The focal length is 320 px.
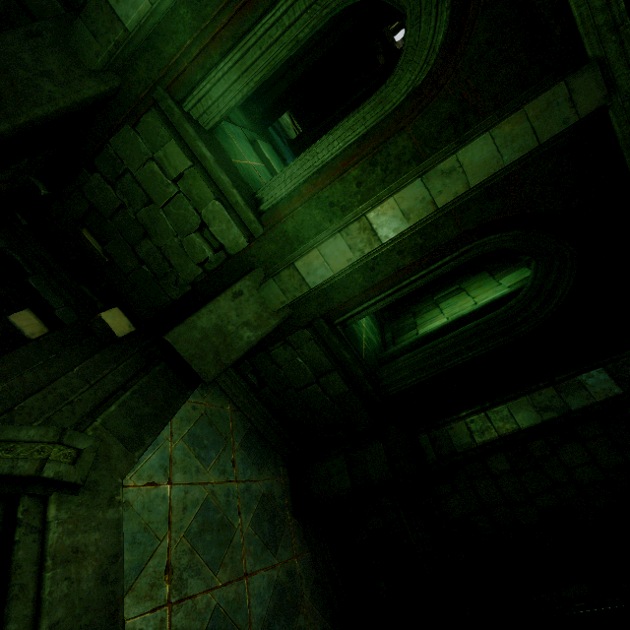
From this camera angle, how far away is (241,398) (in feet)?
19.5

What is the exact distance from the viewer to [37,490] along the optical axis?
3.01 meters

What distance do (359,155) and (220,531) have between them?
5.53 m

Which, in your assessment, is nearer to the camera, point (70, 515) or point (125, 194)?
point (70, 515)

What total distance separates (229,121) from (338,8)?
2976 mm

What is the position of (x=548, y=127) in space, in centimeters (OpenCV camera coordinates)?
(272, -218, 366)

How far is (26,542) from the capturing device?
111 inches

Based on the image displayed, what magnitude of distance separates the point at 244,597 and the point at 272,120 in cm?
1042

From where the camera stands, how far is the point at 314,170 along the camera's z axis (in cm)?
471

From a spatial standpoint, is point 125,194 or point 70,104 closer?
point 70,104

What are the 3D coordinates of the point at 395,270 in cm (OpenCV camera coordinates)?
(121, -67, 475)

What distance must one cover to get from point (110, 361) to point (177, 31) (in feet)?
15.0

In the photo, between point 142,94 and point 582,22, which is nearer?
point 582,22

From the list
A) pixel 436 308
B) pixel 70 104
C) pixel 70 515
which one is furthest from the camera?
pixel 436 308

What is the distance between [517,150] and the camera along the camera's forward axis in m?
3.79

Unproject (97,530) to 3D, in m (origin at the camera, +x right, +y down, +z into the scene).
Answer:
(-2.23, 2.21, 3.24)

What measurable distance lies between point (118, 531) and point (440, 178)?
5535 millimetres

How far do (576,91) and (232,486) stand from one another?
22.3ft

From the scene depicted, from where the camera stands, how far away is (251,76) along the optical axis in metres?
4.55

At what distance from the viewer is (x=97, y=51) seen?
4.03 metres

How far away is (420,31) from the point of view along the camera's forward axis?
4012mm

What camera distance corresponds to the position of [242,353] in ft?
16.0

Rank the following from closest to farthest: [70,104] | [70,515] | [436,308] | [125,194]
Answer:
[70,515], [70,104], [125,194], [436,308]
